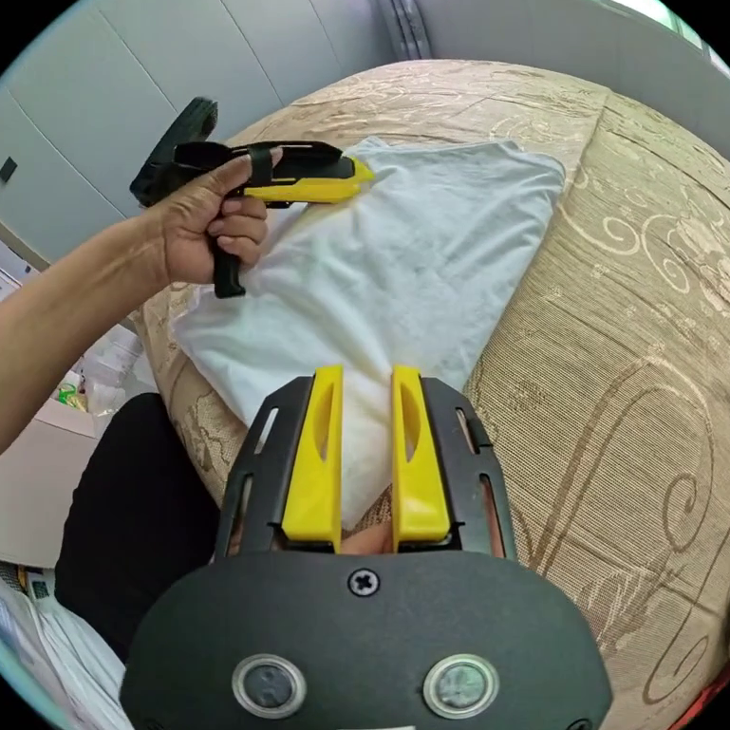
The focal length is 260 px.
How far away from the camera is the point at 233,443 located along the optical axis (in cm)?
27.9

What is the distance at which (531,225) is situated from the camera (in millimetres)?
248

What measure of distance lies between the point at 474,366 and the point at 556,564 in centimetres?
19.2

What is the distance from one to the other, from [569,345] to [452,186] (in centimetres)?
26.0

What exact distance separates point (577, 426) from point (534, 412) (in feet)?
0.143

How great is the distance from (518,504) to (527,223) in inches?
11.58

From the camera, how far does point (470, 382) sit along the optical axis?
230 mm

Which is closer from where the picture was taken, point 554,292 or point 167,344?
point 554,292

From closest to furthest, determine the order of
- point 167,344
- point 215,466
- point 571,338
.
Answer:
point 571,338, point 215,466, point 167,344

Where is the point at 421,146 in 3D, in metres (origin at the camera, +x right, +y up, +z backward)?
(0.095, 0.381, -0.369)

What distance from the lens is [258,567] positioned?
4.5 centimetres

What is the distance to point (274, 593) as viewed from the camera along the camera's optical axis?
4.1cm

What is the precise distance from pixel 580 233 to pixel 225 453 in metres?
0.525

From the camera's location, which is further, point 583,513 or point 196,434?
point 196,434

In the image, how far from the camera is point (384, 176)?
0.343m

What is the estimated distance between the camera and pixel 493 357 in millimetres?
231

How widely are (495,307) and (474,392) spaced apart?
0.088 m

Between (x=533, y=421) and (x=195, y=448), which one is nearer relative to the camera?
(x=533, y=421)

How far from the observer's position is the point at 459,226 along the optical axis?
0.274 metres

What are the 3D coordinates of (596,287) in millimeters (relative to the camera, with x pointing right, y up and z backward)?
(259, 92, -223)

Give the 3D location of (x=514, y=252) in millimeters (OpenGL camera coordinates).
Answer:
(160, 124, -247)

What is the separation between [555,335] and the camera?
0.721 feet

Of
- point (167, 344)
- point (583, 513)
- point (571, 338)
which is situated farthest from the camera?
point (167, 344)
